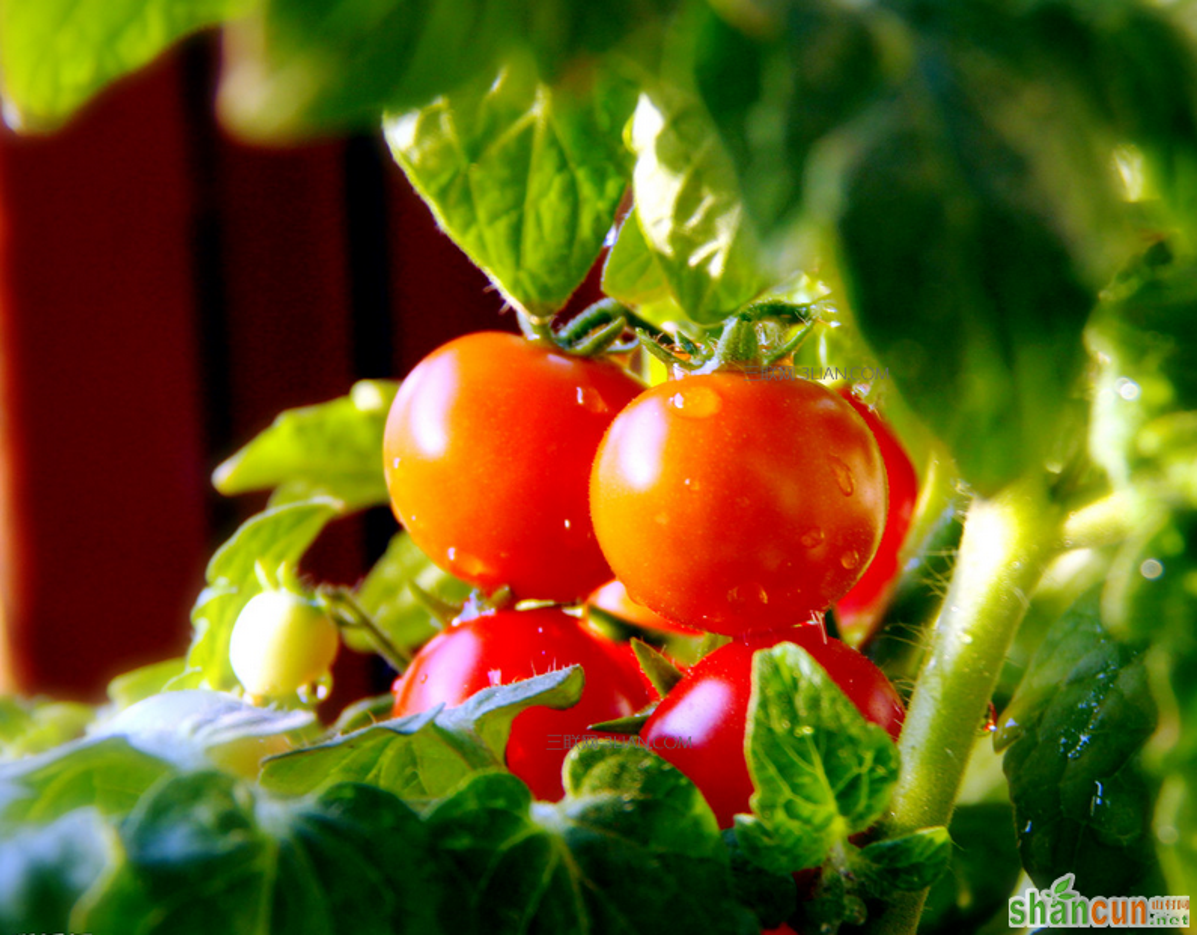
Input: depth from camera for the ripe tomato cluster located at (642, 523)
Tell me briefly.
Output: Its depth is about 171 mm.
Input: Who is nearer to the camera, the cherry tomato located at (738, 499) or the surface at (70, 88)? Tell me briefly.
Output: It's the surface at (70, 88).
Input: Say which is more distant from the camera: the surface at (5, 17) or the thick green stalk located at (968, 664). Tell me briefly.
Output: That would be the thick green stalk located at (968, 664).
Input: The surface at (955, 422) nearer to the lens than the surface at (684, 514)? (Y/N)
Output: Y.
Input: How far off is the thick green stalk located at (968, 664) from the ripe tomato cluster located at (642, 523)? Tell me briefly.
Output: Best guess: 37 mm.
